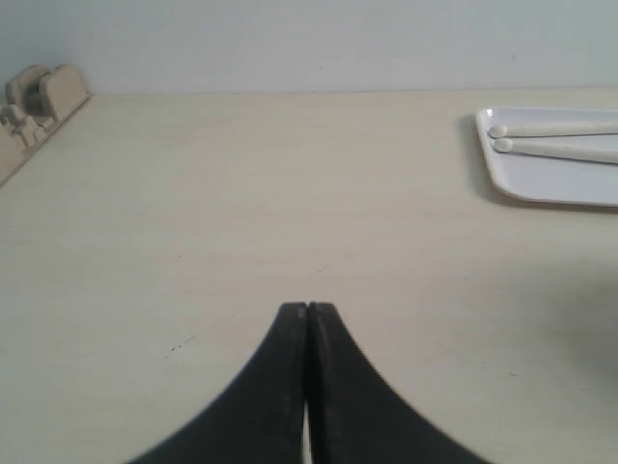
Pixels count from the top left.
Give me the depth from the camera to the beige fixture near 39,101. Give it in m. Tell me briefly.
It's roughly 0.625 m from the lens.

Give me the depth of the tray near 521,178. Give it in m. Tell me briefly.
It's roughly 0.472 m from the lens.

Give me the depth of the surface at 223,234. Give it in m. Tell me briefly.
It's roughly 0.422 m from the lens.

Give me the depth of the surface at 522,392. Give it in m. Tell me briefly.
It's roughly 0.290 m from the lens.

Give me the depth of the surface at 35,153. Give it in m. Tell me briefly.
It's roughly 0.560 m from the lens.

